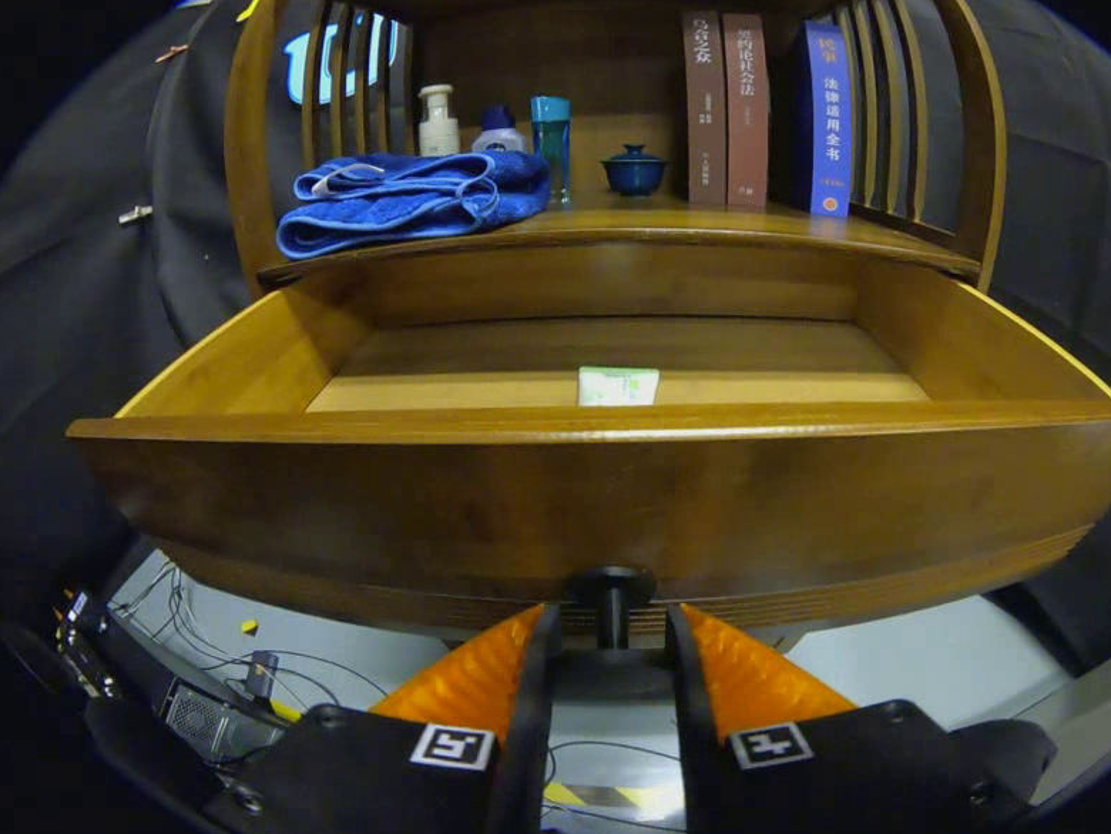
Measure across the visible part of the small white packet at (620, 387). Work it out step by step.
True size ~ 5.4 cm
Edges: (576, 385), (657, 389)
Apparent size = sqrt((657 - 576)**2 + (389 - 385)**2) = 81 px
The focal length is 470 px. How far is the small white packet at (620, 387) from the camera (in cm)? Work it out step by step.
Depth = focal length * true size / apparent size = 470 * 5.4 / 81 = 31.3 cm
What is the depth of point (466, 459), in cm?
11.4
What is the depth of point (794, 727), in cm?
6.4
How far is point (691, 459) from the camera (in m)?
0.114
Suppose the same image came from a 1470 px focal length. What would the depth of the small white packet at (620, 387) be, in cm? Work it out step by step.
Depth = focal length * true size / apparent size = 1470 * 5.4 / 81 = 98.0 cm
